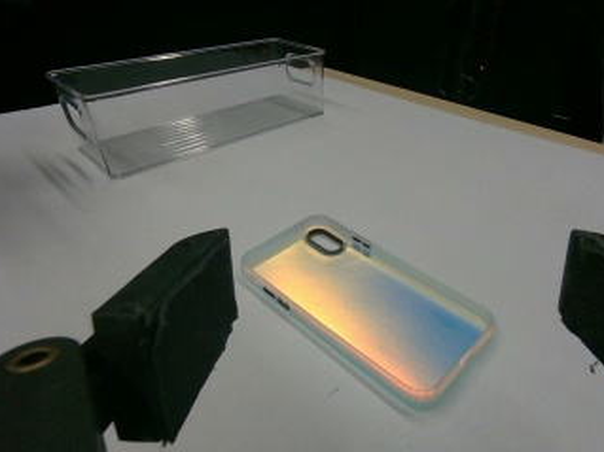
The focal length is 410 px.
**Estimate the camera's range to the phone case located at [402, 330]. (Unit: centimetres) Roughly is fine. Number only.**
23

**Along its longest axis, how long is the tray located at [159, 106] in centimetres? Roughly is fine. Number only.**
25

